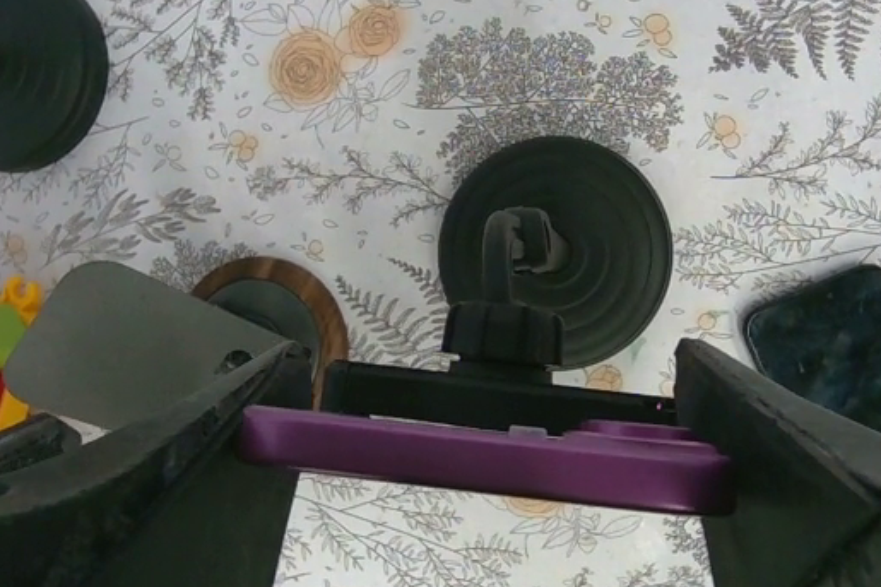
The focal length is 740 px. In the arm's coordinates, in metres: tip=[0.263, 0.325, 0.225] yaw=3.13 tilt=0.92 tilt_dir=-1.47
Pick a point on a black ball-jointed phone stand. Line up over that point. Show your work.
Black ball-jointed phone stand: pixel (2, 38)
Spot straight below the gripper: (508, 351)
Gap right in the picture ≈ -0.295 m
Gap up in the picture ≈ 0.152 m
Picture right, in the arm's axes = (cos(yaw), sin(yaw)) = (cos(3.13), sin(3.13)) = (-1.000, 0.012)
Picture up, in the arm's axes = (-sin(yaw), cos(yaw)) = (-0.012, -1.000)
Move = gap right * picture right + gap up * picture up = -0.295 * (-1.000, 0.012) + 0.152 * (-0.012, -1.000) = (0.293, -0.156) m
Target = tip + move = (0.263, 0.325) + (0.293, -0.156) = (0.556, 0.169) m
Length of the move = sqrt(0.293^2 + (-0.156)^2) = 0.332 m
Lined up before the move (within 0.02 m)? 0.332 >= 0.02, so no
